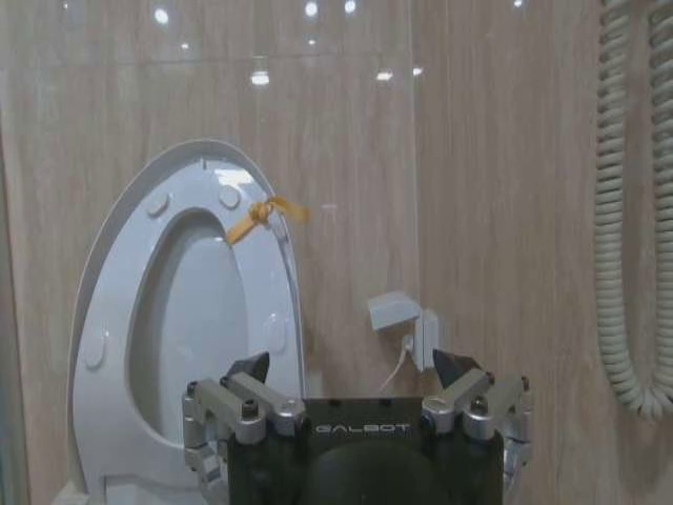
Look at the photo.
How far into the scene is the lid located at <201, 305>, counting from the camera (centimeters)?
63.0 cm
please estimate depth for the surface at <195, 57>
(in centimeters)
88.2 cm
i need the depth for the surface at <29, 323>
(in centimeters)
85.9 cm
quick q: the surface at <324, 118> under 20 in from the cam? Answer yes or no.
No
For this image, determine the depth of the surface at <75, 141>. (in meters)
0.871 m
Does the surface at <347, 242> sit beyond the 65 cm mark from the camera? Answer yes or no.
Yes
